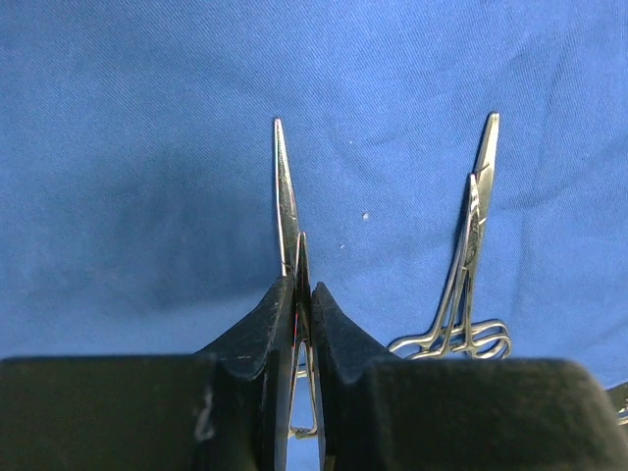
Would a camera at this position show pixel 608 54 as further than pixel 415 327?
No

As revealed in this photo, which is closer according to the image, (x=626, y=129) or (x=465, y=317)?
(x=626, y=129)

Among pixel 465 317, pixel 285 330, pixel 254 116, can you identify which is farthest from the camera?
pixel 465 317

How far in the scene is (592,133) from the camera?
0.476 feet

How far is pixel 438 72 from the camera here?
0.122m

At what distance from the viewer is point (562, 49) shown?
125 mm

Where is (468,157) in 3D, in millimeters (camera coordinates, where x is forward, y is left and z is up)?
(141, -60, 30)

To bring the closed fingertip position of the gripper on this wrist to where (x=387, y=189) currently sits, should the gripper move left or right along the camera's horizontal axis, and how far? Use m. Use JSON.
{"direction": "right", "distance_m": 0.032}

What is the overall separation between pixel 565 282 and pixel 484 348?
2.16 inches

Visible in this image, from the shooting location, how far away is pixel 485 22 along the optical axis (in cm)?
11.6

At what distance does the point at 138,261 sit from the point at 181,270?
0.015 m

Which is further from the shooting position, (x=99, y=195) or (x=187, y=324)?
(x=187, y=324)

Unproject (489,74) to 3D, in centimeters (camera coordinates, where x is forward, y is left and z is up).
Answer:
(12.4, -6.0, 5.4)

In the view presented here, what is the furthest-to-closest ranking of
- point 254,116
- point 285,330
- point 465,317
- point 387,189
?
point 465,317, point 387,189, point 254,116, point 285,330

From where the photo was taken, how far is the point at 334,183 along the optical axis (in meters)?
0.138

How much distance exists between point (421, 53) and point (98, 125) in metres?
0.100

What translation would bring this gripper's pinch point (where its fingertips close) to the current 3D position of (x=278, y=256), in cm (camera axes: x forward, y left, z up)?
(0.2, 0.9, 1.2)

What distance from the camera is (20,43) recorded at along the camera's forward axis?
98 mm

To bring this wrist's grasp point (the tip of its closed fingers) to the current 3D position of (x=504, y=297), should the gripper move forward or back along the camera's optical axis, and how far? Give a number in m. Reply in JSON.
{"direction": "forward", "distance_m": 0.041}

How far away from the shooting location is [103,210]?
0.417 feet

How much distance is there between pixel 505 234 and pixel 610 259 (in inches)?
2.69

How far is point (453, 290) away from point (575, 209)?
6.2 centimetres

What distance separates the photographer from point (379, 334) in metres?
0.189

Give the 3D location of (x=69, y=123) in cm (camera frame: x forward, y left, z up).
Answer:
(11.0, 6.9, 3.3)

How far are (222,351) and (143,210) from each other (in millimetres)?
72

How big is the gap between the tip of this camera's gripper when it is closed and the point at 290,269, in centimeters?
0.9

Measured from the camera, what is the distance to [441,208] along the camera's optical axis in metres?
0.152
